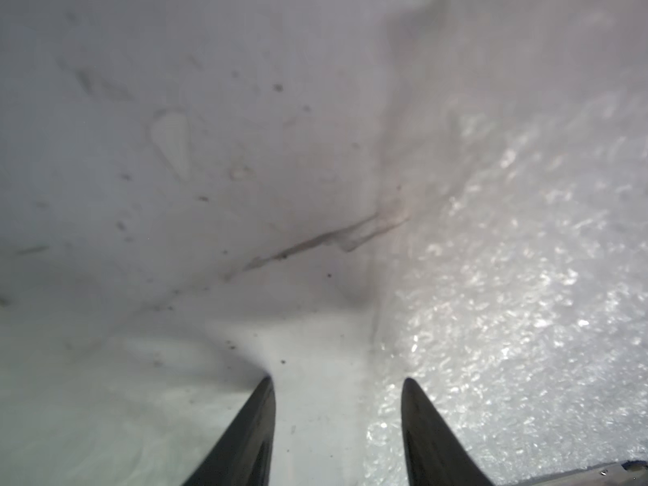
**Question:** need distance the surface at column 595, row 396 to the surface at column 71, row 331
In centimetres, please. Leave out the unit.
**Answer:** 24.4

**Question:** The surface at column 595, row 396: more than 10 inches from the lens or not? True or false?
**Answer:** False

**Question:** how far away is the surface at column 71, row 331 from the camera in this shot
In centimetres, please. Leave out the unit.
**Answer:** 7.5

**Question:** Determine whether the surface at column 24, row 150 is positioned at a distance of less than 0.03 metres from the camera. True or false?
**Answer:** False

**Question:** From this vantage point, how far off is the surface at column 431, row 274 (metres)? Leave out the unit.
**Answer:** 0.078

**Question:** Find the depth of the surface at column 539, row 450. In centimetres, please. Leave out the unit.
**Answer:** 19.4

